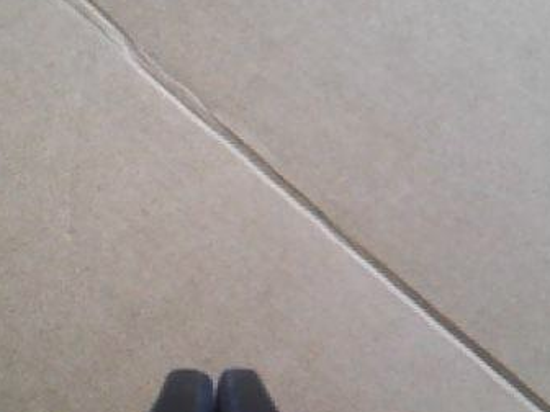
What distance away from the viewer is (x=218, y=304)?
21.7cm

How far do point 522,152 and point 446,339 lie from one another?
59 mm

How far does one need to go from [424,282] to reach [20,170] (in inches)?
4.63

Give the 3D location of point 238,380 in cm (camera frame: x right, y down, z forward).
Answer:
(-0.5, 2.5, 11.4)

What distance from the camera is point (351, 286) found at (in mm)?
221

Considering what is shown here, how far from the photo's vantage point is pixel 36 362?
0.212 meters

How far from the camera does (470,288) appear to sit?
0.222 m

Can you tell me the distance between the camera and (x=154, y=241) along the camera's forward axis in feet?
0.732

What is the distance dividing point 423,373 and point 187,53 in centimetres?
11.4

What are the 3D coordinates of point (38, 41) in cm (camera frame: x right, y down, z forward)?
(-7.2, -5.0, 24.2)

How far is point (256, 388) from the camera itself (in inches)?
4.37

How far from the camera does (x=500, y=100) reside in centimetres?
24.2

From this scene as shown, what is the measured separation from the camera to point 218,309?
0.217m

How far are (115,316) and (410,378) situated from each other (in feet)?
0.260

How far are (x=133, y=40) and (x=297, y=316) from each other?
0.319ft

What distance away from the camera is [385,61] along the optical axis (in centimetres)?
24.4

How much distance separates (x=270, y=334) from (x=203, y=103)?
0.232 ft

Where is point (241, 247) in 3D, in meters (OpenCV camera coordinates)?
(-0.009, 0.012, 0.223)
